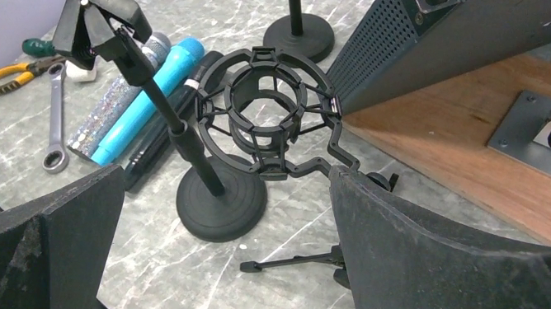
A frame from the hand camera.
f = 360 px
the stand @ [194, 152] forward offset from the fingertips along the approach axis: 10.0 centimetres.
